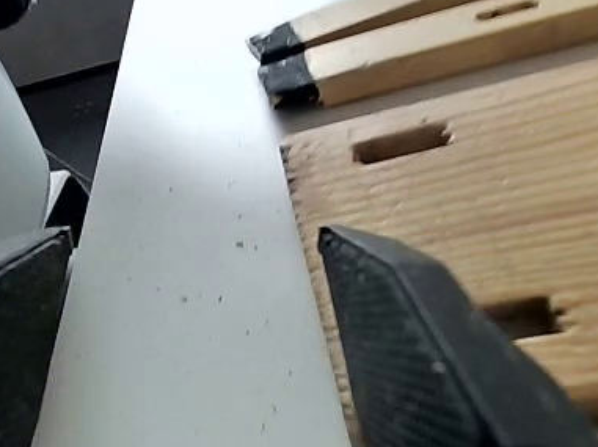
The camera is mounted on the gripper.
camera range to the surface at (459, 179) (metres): 0.193
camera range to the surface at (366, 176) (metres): 0.207
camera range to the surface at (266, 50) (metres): 0.288
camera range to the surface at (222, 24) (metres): 0.353
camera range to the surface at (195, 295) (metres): 0.209
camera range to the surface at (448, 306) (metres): 0.069
